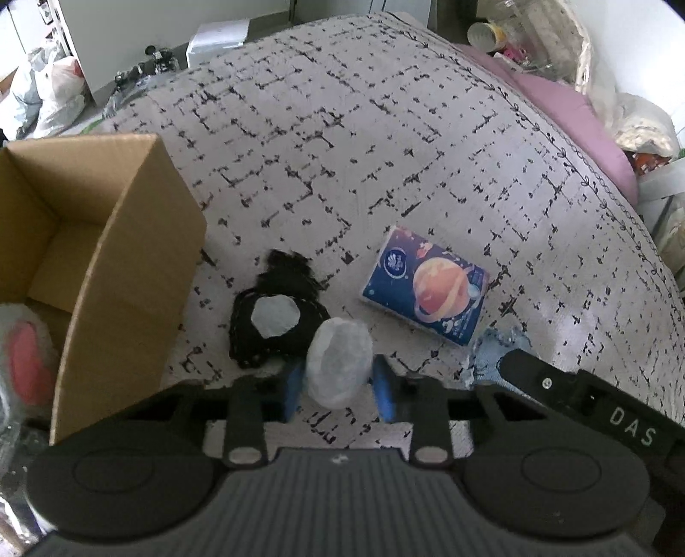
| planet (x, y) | (428, 291) |
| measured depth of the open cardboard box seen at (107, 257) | 9.4 centimeters |
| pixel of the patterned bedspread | (343, 150) |
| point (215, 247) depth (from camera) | 19.9 centimeters |
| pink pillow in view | yep |
